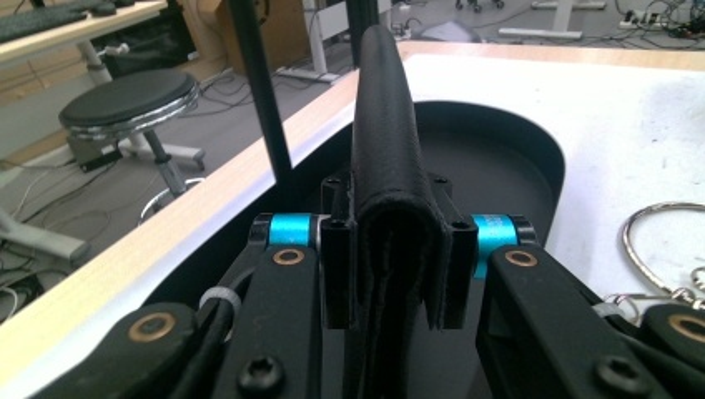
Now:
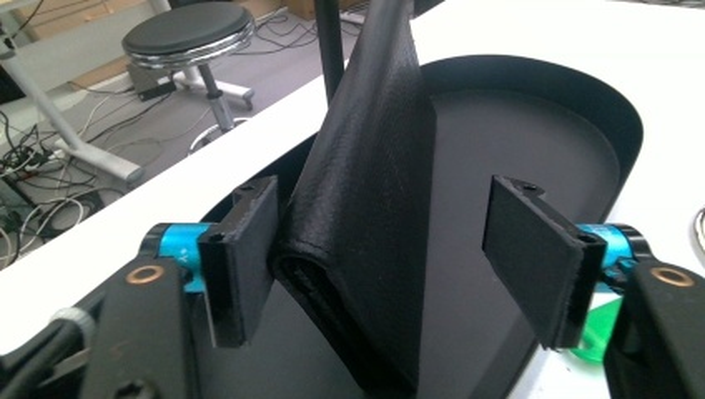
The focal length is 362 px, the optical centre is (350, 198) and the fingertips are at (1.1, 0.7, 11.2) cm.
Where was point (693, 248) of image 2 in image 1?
[624, 262]
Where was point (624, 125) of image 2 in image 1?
[549, 156]
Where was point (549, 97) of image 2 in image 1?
[483, 136]
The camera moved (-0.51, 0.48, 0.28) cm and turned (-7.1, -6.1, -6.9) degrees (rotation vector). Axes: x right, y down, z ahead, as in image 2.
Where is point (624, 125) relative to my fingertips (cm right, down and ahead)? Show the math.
Match in image 1: (549, 156)
Lens distortion: small, but there's too little parallax to triangulate reliably
Depth by eye ≈ 21.5 cm
Right of the camera ≈ 16.5 cm
Down from the camera ≈ -4.4 cm
Offset = (right, down, depth) − fingertips = (16.5, -4.4, 21.5) − (1.1, 0.7, 11.2) = (15.4, -5.1, 10.3) cm
Between the fingers? no
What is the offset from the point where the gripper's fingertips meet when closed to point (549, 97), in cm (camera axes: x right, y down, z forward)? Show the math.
Match in image 1: (483, 136)
Lens distortion: small
With the camera's turn undone = (483, 136) rotated by (7.1, 6.1, 6.9) degrees = (543, 105)
Shift in y = 105 − 97 = 8 px, too small to triangulate
Depth by eye ≈ 26.1 cm
Right of the camera ≈ 14.5 cm
Down from the camera ≈ -7.4 cm
Offset = (right, down, depth) − fingertips = (14.5, -7.4, 26.1) − (1.1, 0.7, 11.2) = (13.4, -8.1, 14.9) cm
Between the fingers? no
